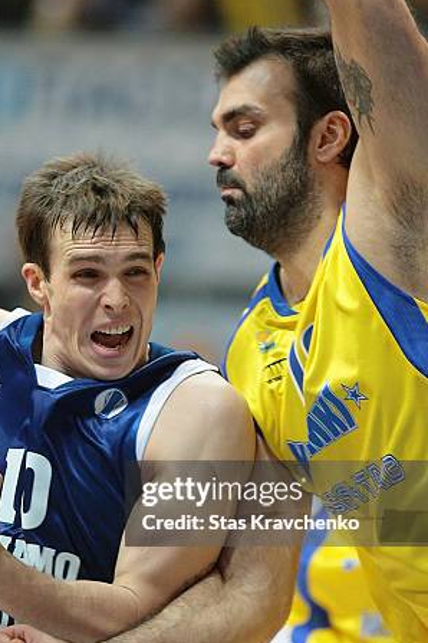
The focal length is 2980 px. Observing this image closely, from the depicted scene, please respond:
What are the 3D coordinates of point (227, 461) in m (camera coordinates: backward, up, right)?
(-7.90, -0.37, 0.04)

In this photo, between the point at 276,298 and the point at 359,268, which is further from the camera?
the point at 276,298

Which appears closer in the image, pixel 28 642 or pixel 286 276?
pixel 28 642

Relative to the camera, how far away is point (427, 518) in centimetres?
793

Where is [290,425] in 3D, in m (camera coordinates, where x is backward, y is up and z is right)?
(-8.26, -0.29, 0.21)

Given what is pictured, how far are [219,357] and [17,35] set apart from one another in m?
3.64

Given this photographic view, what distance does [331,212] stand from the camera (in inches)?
350

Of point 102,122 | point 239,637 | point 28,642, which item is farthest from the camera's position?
point 102,122

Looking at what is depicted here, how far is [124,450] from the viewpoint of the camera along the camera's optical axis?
7780 millimetres

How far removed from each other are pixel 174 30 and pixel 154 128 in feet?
2.48

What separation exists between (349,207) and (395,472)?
711mm

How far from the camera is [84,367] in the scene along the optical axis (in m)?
7.95

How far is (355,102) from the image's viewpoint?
746 centimetres

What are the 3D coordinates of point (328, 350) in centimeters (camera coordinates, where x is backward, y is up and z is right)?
(-783, -8, 30)

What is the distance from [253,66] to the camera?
29.7 feet

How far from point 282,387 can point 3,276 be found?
11961mm

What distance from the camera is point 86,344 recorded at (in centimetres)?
790

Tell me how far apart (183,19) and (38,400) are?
500 inches

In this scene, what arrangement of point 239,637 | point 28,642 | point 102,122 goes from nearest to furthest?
point 28,642 → point 239,637 → point 102,122

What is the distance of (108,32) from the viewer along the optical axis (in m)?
20.5

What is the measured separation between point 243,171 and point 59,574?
1.60 m

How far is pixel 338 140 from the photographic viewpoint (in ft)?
29.0
